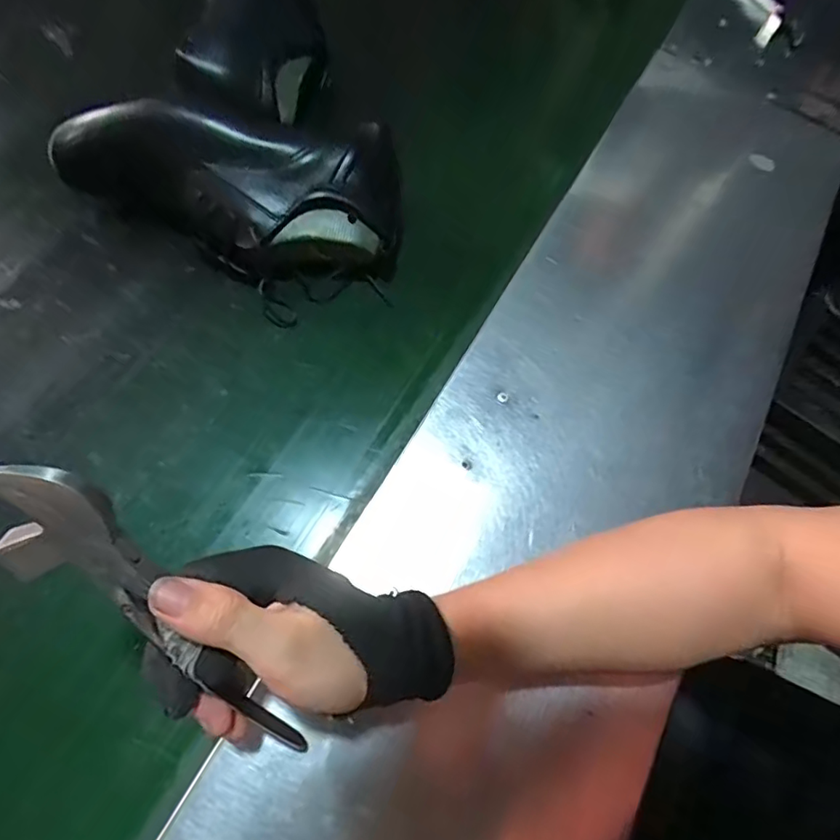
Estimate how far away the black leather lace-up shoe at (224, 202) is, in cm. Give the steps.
Edge pixels: (51, 164), (400, 204)
Physical span parallel to the image plane ≈ 27.2 cm
Apparent span = sqrt((400 - 51)^2 + (204 - 164)^2) = 351 px
Focal length ≈ 550 px
Depth = focal length * physical span / apparent span = 550 * 27.2 / 351 = 42.6 cm
